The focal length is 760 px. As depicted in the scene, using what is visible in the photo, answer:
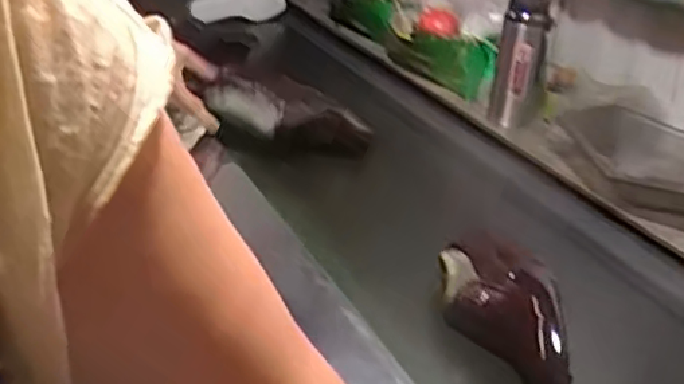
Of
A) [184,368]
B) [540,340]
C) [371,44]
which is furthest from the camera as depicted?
[371,44]

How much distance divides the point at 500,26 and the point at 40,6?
1.181 m

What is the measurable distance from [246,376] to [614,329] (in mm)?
755

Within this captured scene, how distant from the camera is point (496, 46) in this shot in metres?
1.309

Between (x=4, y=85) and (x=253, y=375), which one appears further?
(x=253, y=375)

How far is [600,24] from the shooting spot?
1.309 meters

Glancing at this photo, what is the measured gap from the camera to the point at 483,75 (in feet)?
4.409

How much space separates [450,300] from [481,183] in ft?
1.012

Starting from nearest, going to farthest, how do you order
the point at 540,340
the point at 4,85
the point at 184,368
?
the point at 4,85
the point at 184,368
the point at 540,340

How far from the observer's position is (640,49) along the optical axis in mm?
1265

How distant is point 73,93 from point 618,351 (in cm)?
84.1

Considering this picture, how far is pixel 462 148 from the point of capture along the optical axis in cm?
133.6

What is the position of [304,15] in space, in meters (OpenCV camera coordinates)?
(-0.094, -0.441, 1.909)

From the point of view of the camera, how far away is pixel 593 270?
0.999m

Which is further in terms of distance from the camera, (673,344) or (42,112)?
(673,344)

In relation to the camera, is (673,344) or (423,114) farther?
(423,114)

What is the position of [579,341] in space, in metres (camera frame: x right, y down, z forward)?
(0.292, 0.184, 0.928)

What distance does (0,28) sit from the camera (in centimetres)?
18.0

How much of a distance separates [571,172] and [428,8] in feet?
1.742

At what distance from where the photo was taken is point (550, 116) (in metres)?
1.254

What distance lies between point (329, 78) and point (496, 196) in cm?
74.9

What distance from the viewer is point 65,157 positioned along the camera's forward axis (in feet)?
0.644

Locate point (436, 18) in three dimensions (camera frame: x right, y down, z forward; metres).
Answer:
(0.184, -0.339, 1.488)
